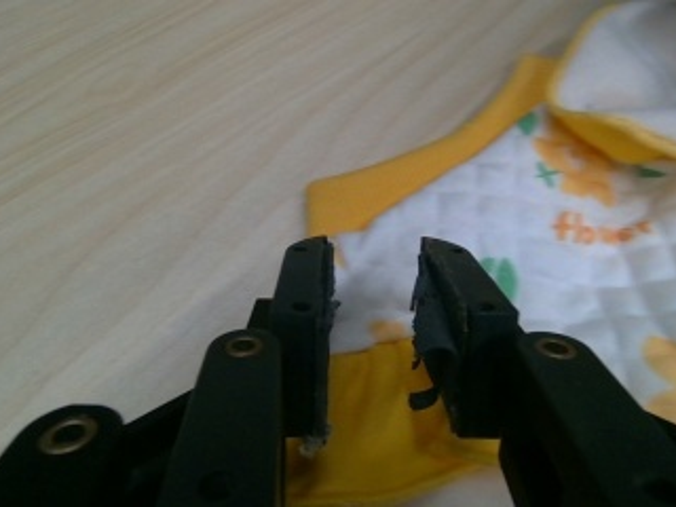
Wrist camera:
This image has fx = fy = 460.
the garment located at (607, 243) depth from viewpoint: 5.5 in
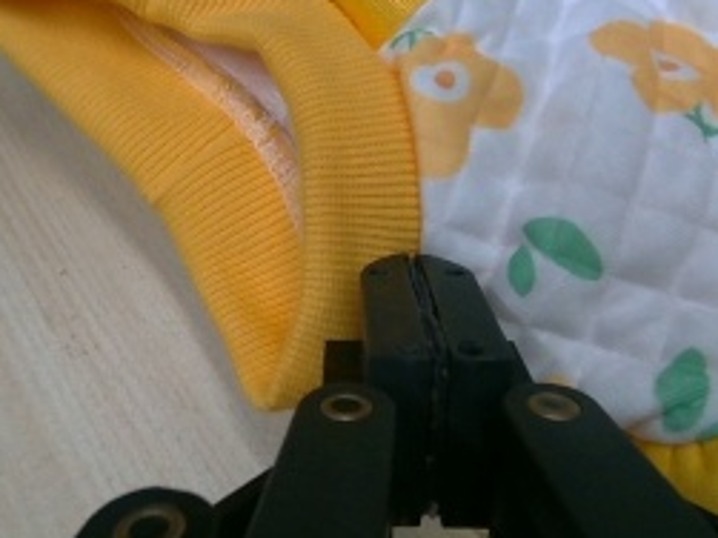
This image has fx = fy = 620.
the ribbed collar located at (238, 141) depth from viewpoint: 4.0 in
